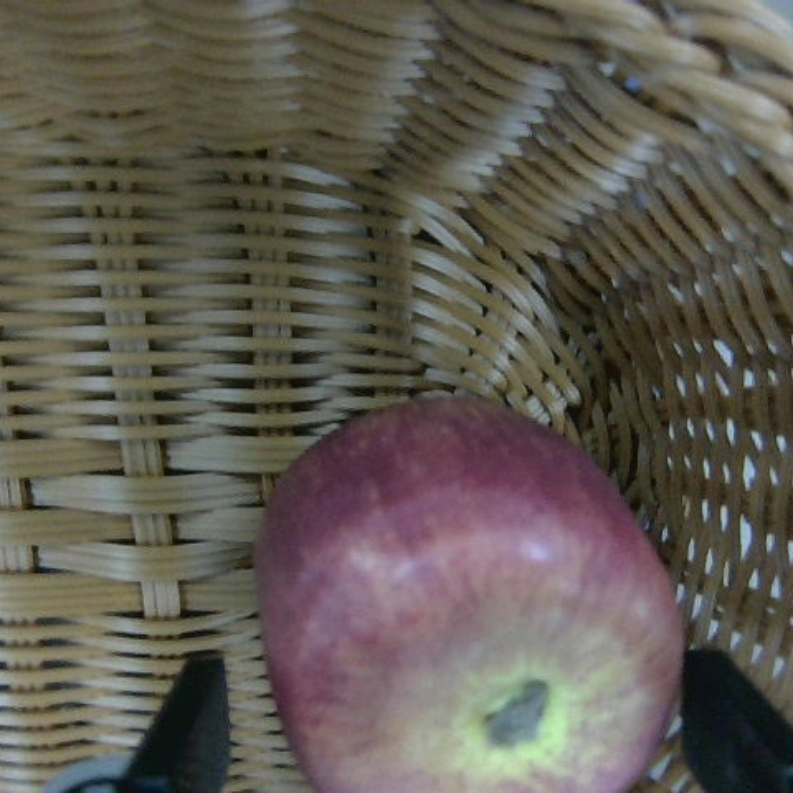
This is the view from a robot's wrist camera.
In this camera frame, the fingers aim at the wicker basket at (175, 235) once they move up.
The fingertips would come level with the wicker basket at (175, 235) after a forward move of 2.0 centimeters.
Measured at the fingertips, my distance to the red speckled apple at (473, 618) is 4.8 centimeters.
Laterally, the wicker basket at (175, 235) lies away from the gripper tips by 6.0 centimeters to the left.
